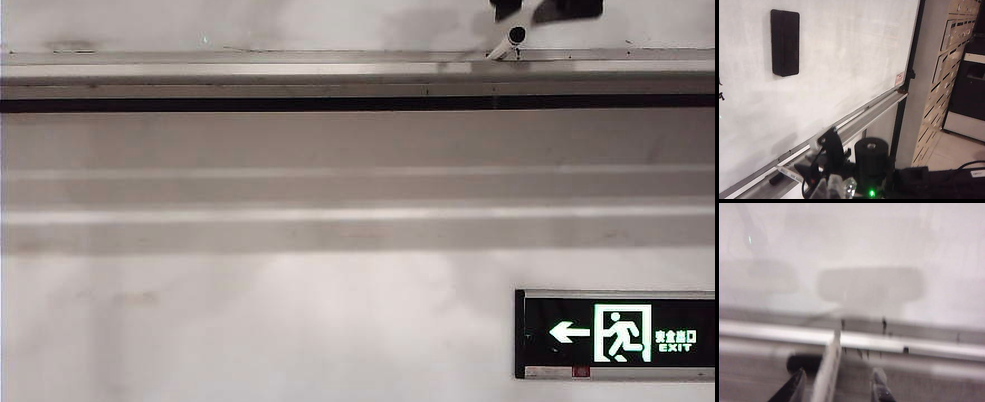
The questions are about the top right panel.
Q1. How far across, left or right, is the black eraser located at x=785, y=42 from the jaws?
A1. left: 11.2 centimeters

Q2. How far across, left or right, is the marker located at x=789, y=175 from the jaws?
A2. left: 13.2 centimeters

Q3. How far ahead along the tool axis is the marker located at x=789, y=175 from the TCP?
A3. 28.6 centimeters

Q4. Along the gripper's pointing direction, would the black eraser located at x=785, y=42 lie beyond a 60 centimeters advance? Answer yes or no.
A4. no

